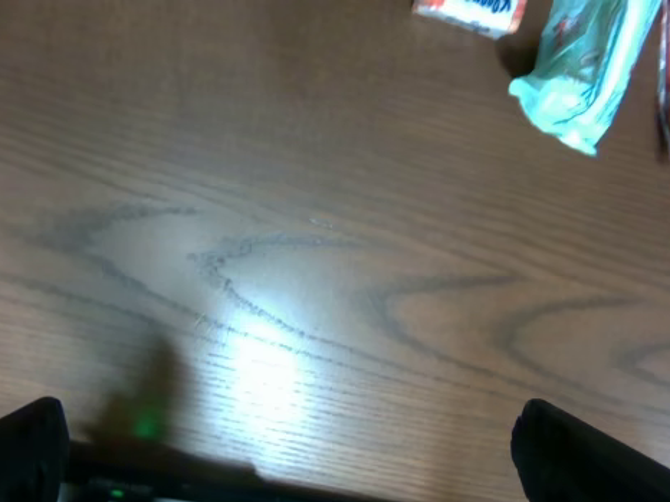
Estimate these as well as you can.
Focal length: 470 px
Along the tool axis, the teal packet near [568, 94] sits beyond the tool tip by 183 mm.
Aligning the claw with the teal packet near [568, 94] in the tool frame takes 145 mm right and 43 mm up.
